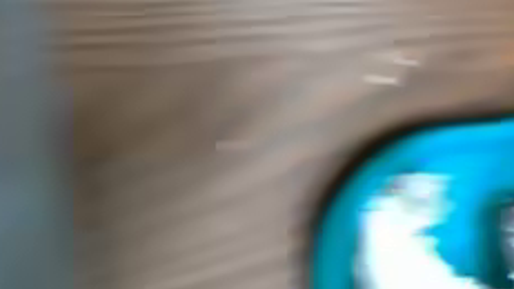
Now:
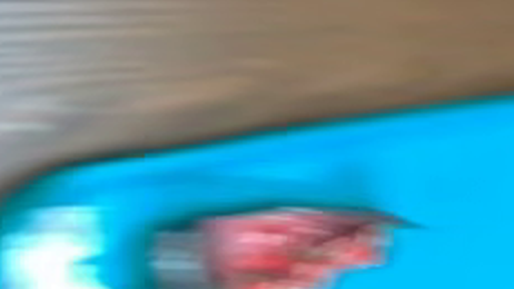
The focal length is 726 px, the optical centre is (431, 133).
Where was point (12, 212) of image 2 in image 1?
[371, 171]
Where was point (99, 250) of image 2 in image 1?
[440, 220]
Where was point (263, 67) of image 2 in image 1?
out of view
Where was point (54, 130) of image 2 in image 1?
[410, 85]
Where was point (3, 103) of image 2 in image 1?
[364, 55]
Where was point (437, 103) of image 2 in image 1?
out of view
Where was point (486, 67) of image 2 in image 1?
out of view
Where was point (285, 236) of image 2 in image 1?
out of view
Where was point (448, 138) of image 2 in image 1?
out of view
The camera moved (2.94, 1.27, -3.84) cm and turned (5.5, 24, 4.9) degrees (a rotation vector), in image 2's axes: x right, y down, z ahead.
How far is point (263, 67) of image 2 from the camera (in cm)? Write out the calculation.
Match in image 1: out of view, so can't triangulate
Depth ≈ 32.4 cm
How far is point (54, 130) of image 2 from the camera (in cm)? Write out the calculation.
Match in image 1: (410, 85)
Lens distortion: small
Corrected for the turn = (410, 85) rotated by (-5.5, -24, -4.9) degrees = (81, 171)
Parallax in y = 171 - 130 = 41 px
Pixels from centre = 171 - 133 = 38 px
Depth = (focal length × move down - pixels from centre × move ahead) / parallax = (726 × 1.27 - 38 × (-3.84)) / 41 = (922.02 - (-145.92)) / 41 = 1067.94 / 41 = 26.0 cm
